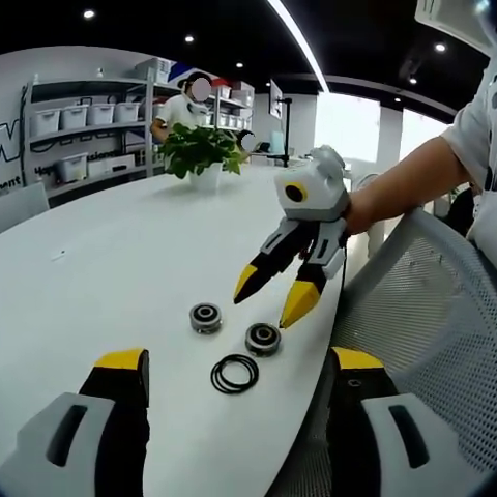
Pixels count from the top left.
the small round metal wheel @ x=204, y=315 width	0.04 m.
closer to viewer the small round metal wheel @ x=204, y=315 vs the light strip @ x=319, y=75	The small round metal wheel.
